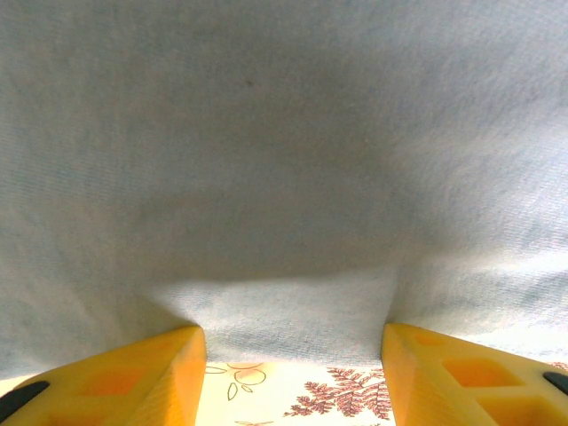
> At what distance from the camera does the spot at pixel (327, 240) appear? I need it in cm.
7.9 cm
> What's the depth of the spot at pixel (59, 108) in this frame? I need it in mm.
59 mm
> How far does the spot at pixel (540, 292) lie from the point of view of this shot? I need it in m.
0.095 m
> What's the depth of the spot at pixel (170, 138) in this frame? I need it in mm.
63 mm
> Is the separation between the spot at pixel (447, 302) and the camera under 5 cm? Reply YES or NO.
NO
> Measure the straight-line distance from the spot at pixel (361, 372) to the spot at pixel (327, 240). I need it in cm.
5.6 cm
